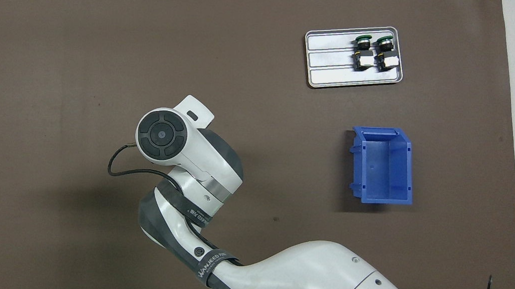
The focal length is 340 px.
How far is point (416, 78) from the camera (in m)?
0.88
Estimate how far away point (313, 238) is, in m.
0.84
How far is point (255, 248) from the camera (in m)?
0.83
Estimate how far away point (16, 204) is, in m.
0.84
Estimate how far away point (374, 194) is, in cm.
84.1
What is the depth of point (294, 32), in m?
0.88
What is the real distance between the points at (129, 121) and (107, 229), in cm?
26.9
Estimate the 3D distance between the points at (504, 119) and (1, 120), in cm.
124.7
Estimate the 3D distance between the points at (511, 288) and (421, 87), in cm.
52.8
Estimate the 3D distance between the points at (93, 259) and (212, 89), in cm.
50.6
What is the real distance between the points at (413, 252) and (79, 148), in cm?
85.8
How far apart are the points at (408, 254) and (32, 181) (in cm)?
93.5
